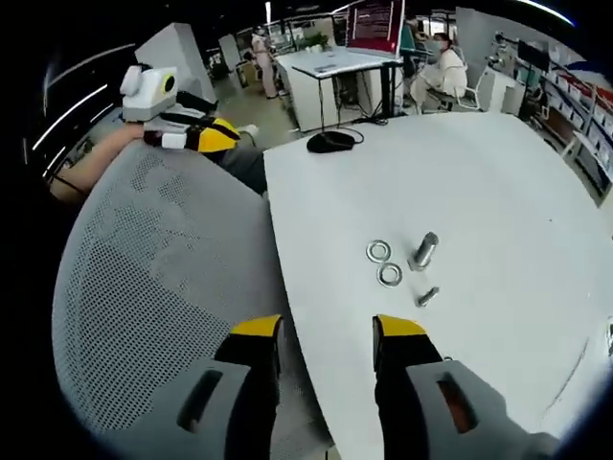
Input: What's the distance to the bolt at (x=427, y=296) from the camera position? (Unit: centimeters) Leave out the unit.
Output: 20.5
Input: The stud at (x=424, y=250) or pixel (x=300, y=249): which one is farther away from the camera?
Output: pixel (x=300, y=249)
Input: Looking from the camera, how much further away is pixel (x=288, y=191) than pixel (x=376, y=334)? (Unit: centimeters) Leave out the unit.
Output: 30.5
Input: Measure how much further back the seated person at (x=442, y=75) is relative to pixel (x=409, y=183). (Unit: centimeters) Leave out the unit.
Output: 93.3
Input: Please give distance of pixel (x=288, y=191) from the bolt at (x=427, y=296). (Unit: centimeters) Leave out the unit.
Output: 31.1
Input: I want to know how far pixel (x=295, y=341) is from the camera. (Unit: centimeters) Leave out the unit.
Output: 24.8
Input: what is distance of pixel (x=385, y=324) to the camera
(Unit: centimeters) Leave out the unit.
Output: 9.2
